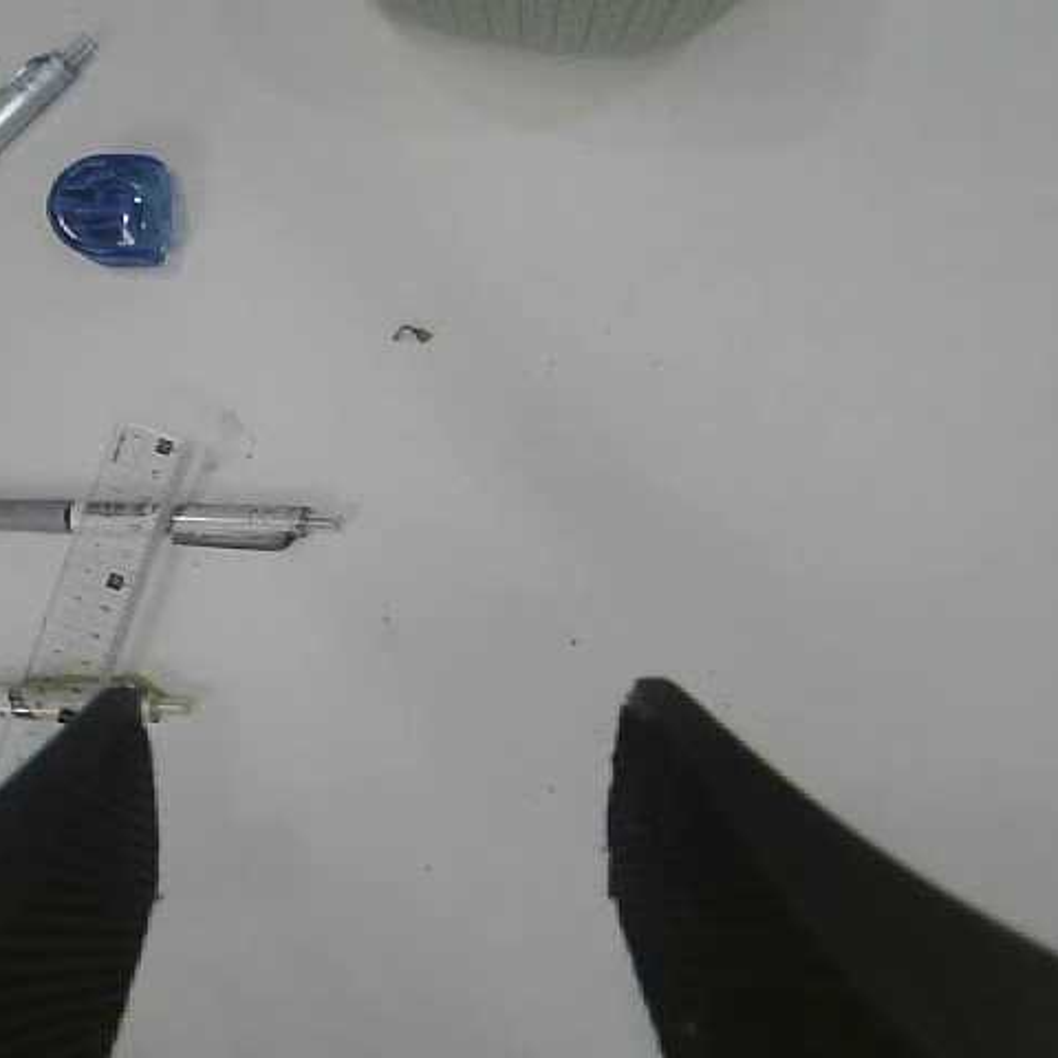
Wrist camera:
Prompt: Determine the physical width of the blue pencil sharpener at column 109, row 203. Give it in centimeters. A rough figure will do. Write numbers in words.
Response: four centimetres

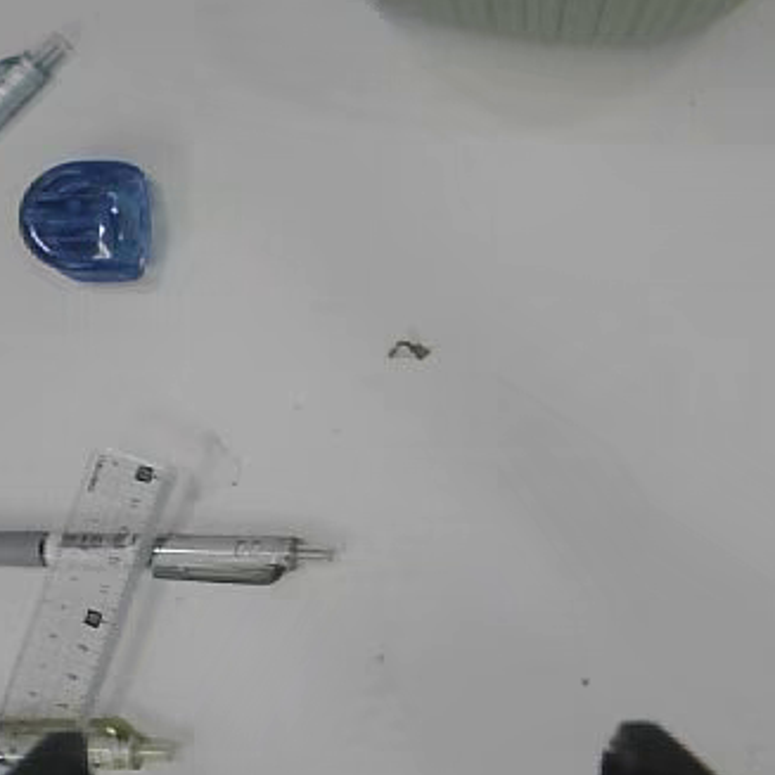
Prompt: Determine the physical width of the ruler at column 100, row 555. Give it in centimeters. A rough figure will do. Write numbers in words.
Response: three centimetres

